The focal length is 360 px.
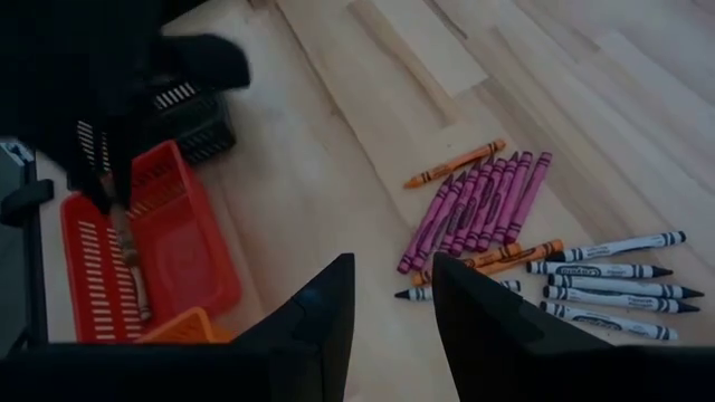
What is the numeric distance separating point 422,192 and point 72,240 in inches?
11.45

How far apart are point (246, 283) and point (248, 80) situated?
170 mm

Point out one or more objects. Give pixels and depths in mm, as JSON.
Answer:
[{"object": "loose crayons", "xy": [494, 208], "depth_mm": 284}]

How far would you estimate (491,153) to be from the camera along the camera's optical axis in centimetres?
30.7

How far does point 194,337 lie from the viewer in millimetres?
266

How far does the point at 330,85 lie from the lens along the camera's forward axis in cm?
37.4

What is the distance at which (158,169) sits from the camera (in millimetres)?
321

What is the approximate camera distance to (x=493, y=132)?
1.041ft

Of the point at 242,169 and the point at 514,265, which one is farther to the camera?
the point at 242,169

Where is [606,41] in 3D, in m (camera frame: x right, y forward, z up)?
(0.225, 0.329, 0.147)

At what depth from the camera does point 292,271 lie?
1.000 ft

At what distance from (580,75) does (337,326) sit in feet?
1.143

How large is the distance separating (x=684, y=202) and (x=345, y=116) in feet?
0.920

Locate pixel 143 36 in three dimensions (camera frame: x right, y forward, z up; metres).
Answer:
(-0.088, 0.147, 0.068)

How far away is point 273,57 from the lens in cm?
40.5

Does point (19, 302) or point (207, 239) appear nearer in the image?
point (207, 239)

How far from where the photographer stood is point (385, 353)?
0.876 feet

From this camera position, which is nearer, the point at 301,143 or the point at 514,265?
the point at 514,265
